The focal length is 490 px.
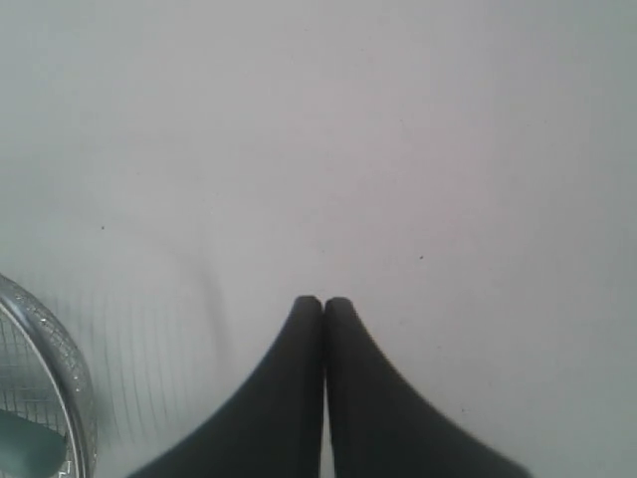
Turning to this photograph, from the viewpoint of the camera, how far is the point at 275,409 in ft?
0.240

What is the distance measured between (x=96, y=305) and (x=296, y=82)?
0.152 meters

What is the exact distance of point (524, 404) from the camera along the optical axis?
22.8 cm

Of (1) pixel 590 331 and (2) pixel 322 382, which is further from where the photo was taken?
(1) pixel 590 331

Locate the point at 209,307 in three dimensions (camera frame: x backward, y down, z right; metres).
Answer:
(-0.246, 0.044, -0.054)

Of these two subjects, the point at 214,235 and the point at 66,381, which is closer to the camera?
the point at 66,381

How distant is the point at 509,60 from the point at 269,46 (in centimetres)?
10.8

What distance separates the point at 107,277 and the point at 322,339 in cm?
19.1

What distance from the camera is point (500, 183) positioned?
0.221 metres

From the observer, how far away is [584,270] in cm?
21.9

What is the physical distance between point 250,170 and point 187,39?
0.070 m

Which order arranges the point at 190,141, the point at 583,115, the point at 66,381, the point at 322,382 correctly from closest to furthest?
1. the point at 322,382
2. the point at 66,381
3. the point at 583,115
4. the point at 190,141

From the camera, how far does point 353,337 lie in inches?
3.76

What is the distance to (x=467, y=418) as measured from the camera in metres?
0.232

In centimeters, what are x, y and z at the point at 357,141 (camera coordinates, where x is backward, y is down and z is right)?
(-22.9, -3.6, 1.9)

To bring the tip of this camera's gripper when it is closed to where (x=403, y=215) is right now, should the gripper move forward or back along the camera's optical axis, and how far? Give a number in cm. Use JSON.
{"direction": "forward", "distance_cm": 10.8}

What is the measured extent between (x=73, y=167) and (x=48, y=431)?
0.128 meters

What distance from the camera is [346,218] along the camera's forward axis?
0.763 ft

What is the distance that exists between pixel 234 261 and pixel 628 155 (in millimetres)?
183

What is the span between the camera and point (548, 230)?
0.721ft

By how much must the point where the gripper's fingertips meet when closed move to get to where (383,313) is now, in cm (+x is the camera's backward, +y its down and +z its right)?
(-11.4, 1.1, 3.0)

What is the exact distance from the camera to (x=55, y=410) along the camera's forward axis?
0.808 ft

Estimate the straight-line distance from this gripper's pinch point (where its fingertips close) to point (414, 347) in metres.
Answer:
0.124

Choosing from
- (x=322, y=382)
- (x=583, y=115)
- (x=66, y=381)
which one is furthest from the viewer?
(x=583, y=115)

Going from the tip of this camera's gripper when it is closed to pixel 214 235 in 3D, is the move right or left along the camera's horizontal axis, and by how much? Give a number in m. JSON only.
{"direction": "left", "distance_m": 0.052}

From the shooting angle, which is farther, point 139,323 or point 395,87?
point 139,323

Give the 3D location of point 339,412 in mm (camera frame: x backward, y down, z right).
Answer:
(-74, 29, 3)
